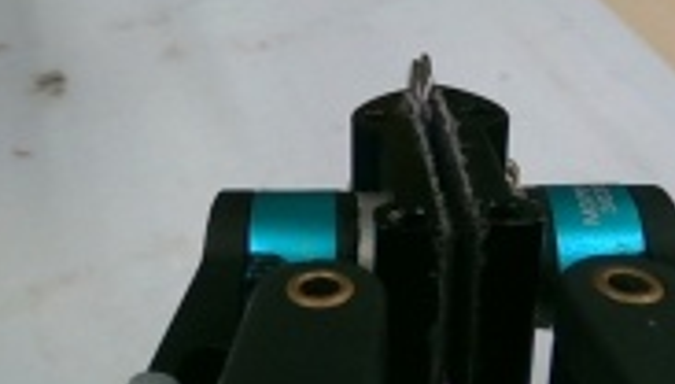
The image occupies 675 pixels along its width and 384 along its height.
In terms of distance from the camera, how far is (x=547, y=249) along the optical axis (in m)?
0.09

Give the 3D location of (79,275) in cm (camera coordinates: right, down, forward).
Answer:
(-12.1, 3.8, 38.2)

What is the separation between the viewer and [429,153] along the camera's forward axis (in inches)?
3.97

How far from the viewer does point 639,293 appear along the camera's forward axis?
0.238 feet

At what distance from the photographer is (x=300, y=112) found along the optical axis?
0.45 metres

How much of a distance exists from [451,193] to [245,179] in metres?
0.33

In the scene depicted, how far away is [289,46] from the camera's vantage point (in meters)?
0.48

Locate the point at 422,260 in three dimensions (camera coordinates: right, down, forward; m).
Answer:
(0.009, 0.007, 0.084)

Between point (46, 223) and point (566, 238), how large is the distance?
0.36 m

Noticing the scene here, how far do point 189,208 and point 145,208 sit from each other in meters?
0.02

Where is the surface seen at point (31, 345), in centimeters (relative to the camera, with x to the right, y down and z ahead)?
(-13.5, 6.7, 35.9)

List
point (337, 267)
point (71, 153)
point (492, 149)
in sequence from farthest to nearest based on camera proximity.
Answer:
point (71, 153)
point (492, 149)
point (337, 267)

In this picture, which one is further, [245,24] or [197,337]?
[245,24]

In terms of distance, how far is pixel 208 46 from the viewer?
0.49 metres

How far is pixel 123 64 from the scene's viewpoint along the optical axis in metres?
0.48

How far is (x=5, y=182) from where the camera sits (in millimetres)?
421

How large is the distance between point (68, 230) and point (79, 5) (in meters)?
0.19

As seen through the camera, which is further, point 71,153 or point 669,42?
point 669,42

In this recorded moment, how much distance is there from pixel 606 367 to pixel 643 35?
1.601 ft

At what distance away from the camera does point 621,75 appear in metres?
0.45

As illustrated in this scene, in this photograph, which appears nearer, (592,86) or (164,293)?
(164,293)

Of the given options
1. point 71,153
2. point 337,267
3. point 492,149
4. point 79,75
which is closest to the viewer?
point 337,267

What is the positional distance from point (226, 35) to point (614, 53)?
23.3 cm
